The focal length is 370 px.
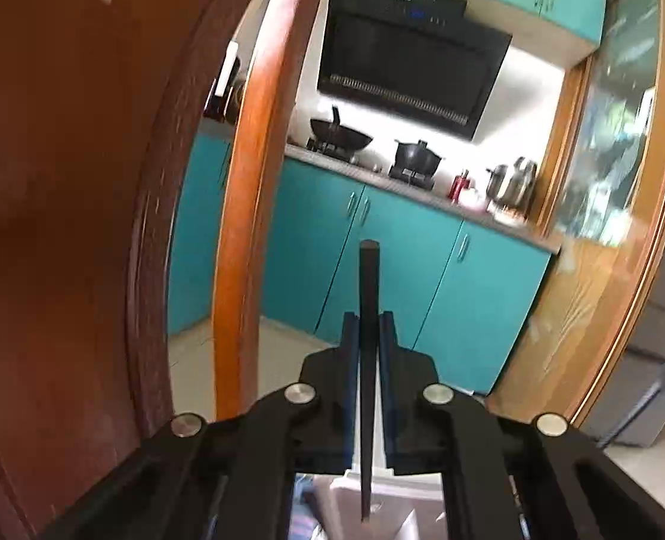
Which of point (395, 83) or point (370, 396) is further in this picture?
point (395, 83)

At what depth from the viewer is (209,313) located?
1458mm

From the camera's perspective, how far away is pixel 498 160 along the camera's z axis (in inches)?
67.40

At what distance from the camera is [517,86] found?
5.321ft

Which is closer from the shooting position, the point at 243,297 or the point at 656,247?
the point at 243,297

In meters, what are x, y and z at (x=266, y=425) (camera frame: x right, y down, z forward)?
(-0.015, 0.034, 0.074)

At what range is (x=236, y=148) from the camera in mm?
244

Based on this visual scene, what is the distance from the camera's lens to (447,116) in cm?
166.0

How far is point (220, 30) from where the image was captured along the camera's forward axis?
6.20 inches

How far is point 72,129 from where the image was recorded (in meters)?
0.099

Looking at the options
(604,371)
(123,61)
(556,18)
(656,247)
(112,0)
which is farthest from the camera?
(556,18)

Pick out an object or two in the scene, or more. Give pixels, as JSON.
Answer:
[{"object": "dark chopstick", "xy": [367, 276]}, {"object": "glass sliding door", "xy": [619, 181]}]

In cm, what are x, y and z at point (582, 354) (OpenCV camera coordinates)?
(74.7, 27.9, 90.5)

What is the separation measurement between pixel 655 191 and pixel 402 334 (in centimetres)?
111.2

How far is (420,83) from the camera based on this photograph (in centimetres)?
159.3

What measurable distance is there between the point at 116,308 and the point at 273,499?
127 mm

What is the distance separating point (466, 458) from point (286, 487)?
0.116ft

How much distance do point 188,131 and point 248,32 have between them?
1855 mm
